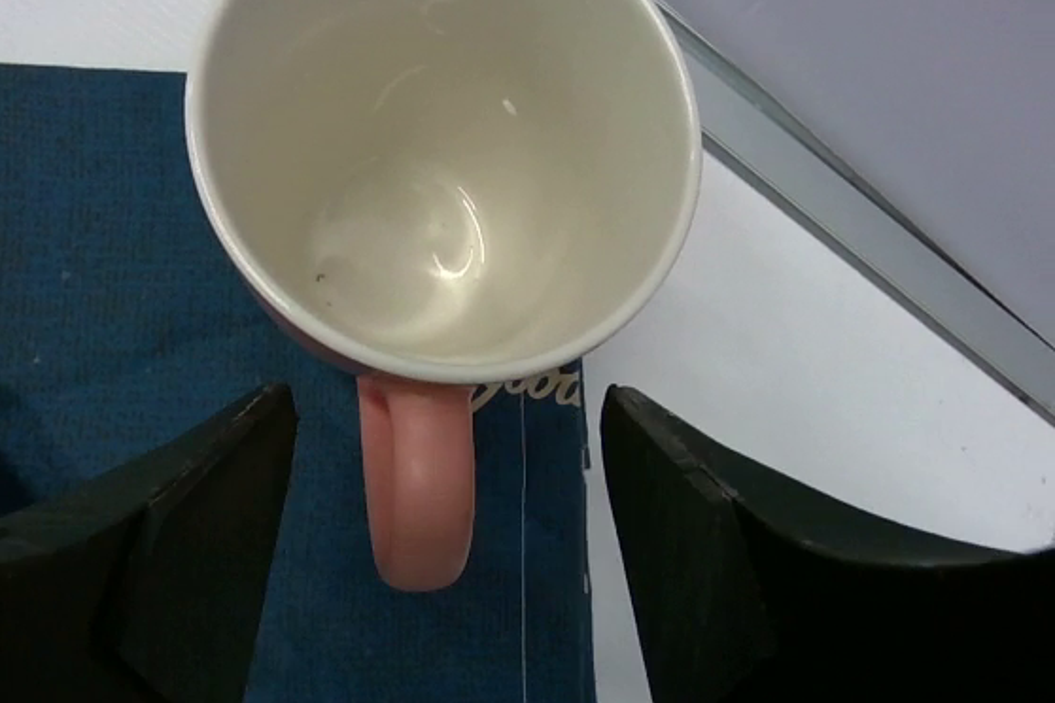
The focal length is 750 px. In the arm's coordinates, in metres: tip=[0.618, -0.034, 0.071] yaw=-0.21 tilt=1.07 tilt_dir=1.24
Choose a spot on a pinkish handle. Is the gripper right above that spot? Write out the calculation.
Pinkish handle: at (418, 445)
Spot straight below the gripper: (443, 399)
Error right in the picture ~ -0.009 m
Error up in the picture ~ -0.009 m
Picture right, in the arm's axes = (cos(yaw), sin(yaw)) = (cos(-0.21), sin(-0.21)) = (0.978, -0.208)
Picture up, in the arm's axes = (-sin(yaw), cos(yaw)) = (0.208, 0.978)
Move = error right * picture right + error up * picture up = -0.009 * (0.978, -0.208) + (-0.009) * (0.208, 0.978) = (-0.011, -0.007) m
Target = tip + move = (0.618, -0.034) + (-0.011, -0.007) = (0.607, -0.041) m
Length of the move = sqrt((-0.011)**2 + (-0.007)**2) = 0.013 m
Lined up (within 0.02 m)? 0.013 < 0.02, so yes
